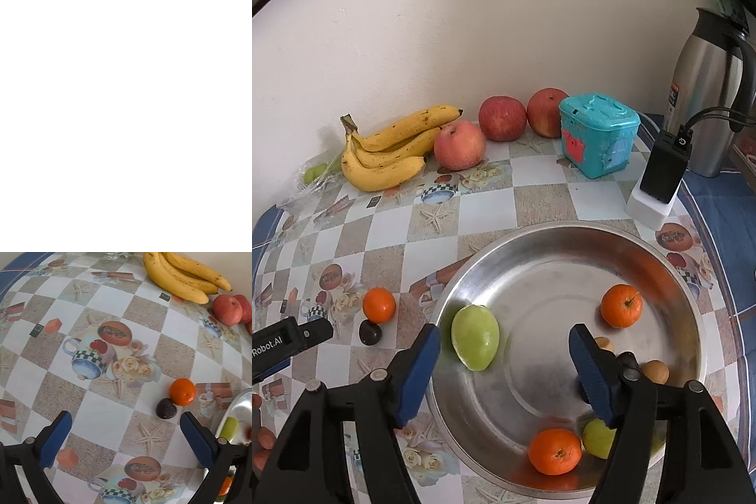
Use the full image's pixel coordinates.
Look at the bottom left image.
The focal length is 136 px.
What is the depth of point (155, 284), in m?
0.24
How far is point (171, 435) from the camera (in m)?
0.17
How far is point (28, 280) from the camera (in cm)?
21.0
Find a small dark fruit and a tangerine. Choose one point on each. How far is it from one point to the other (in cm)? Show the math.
Small dark fruit: pixel (166, 408), depth ~ 15.7 cm
Tangerine: pixel (182, 392), depth ~ 15.4 cm
Difference across the image ~ 2.9 cm
Depth difference = 15.7 - 15.4 = 0.3 cm
Total distance = sqrt(difference across the image**2 + depth difference**2) = sqrt(2.9**2 + 0.3**2) = 2.9 cm
